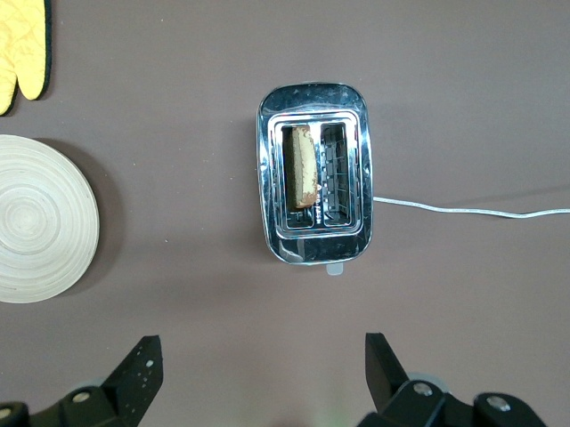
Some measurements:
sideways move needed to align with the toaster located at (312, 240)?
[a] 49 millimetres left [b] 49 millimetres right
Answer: b
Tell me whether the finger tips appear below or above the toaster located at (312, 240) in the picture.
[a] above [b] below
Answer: b
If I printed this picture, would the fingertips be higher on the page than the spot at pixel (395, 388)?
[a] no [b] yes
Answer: b
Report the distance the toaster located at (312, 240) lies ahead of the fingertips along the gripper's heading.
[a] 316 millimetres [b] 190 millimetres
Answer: a
